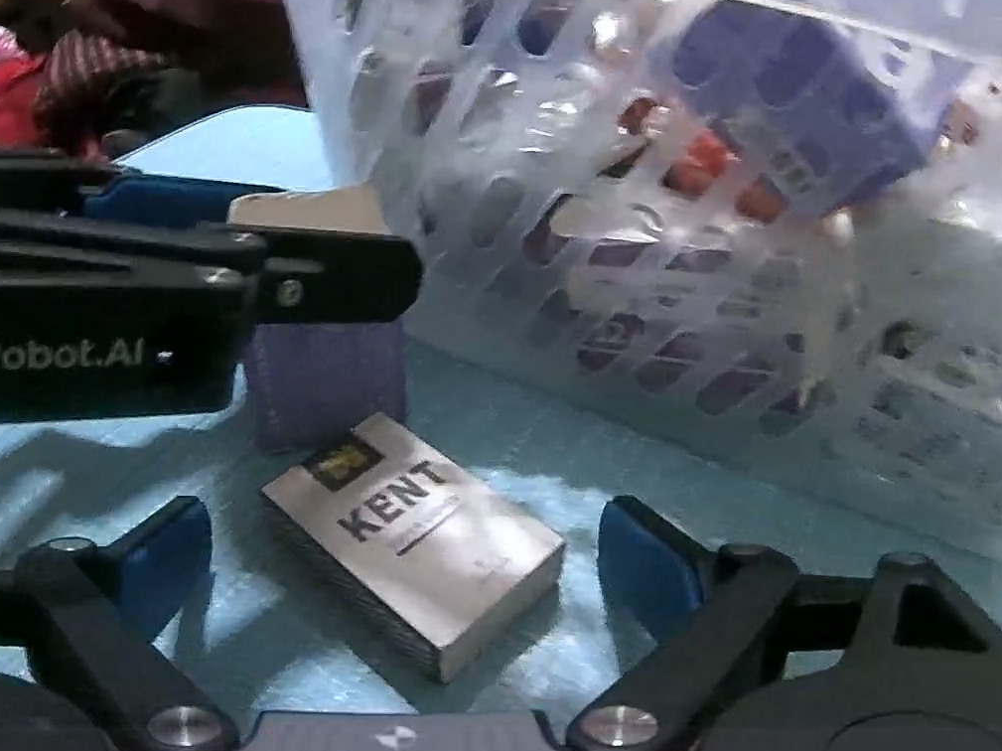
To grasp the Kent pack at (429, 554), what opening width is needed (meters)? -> The Kent pack at (429, 554): about 0.036 m.
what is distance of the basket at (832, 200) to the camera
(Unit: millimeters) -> 122 mm or so.
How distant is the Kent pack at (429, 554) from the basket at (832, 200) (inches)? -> It comes to 4.1 in.
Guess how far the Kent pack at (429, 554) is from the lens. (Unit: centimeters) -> Roughly 14.1 cm.
